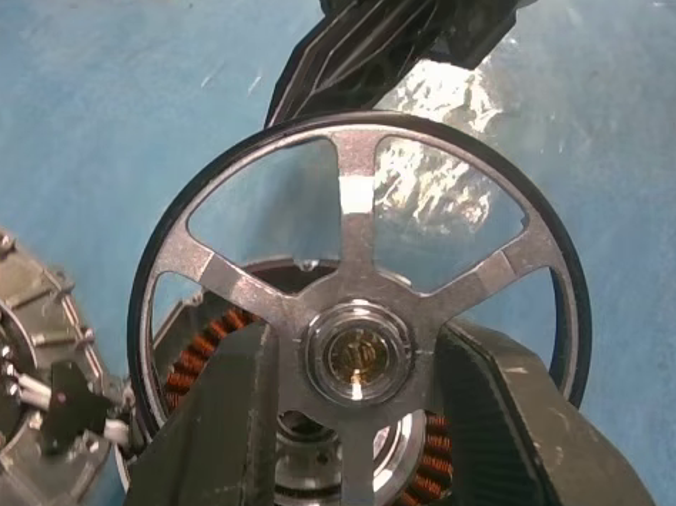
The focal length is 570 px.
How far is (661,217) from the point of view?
9.34 inches

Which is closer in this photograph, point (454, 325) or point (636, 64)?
point (454, 325)

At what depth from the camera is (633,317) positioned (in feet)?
0.66

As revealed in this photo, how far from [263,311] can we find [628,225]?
0.626 ft

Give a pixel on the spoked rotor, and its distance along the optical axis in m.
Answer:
[354,347], 0.094 m

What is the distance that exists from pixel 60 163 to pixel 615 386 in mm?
231

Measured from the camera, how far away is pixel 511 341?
0.09 meters

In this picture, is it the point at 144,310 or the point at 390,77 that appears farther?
the point at 390,77

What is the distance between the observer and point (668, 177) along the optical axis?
0.837ft

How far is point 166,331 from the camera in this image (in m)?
0.13

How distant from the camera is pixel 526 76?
1.007ft

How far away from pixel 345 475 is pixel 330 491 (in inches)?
1.01

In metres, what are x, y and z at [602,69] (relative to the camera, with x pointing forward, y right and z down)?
(0.317, 0.143, -0.100)

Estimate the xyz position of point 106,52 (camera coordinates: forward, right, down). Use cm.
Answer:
(30.0, -12.7, -11.0)

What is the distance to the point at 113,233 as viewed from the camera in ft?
0.69

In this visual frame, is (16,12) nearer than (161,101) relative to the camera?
No

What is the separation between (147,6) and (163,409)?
312 millimetres

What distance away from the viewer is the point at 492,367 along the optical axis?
75 millimetres
